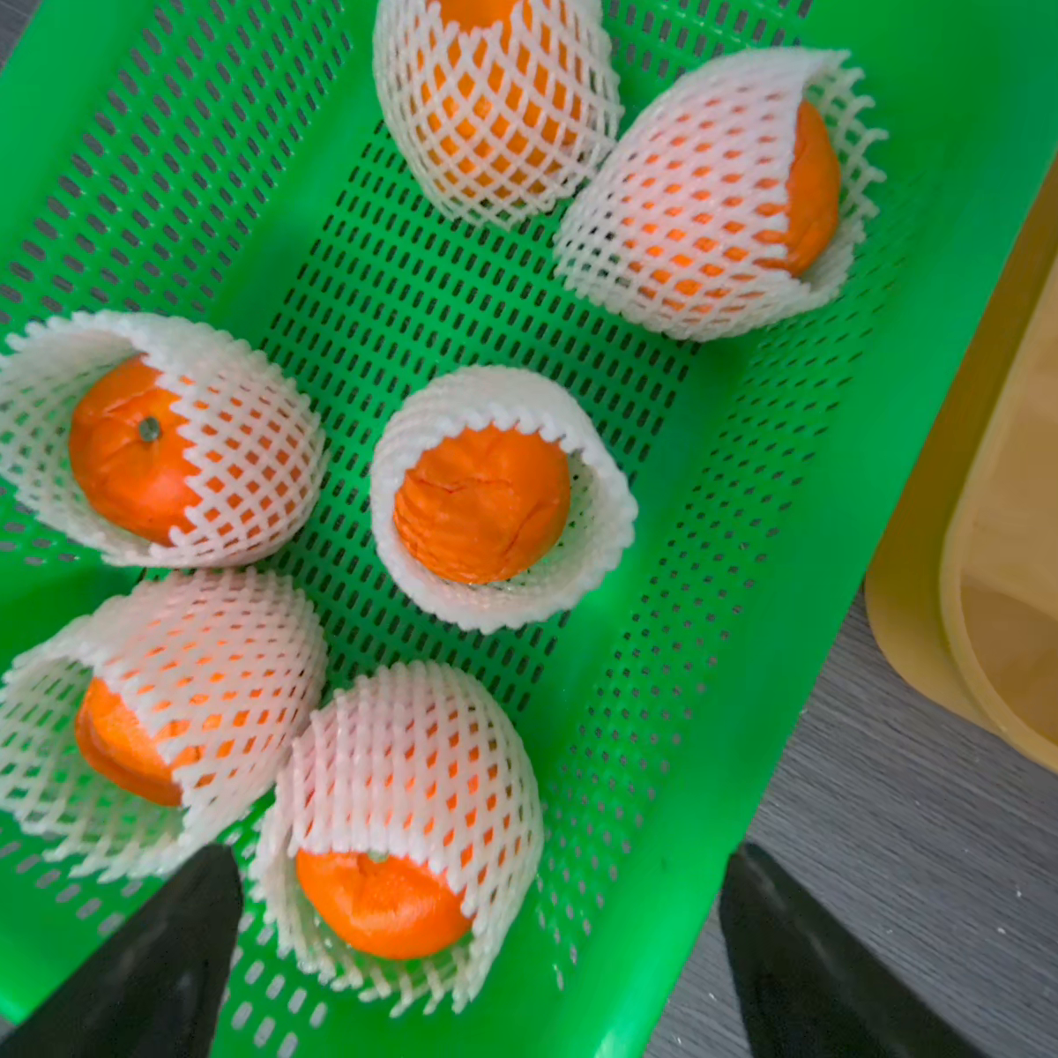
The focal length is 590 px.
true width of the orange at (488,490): 52 millimetres
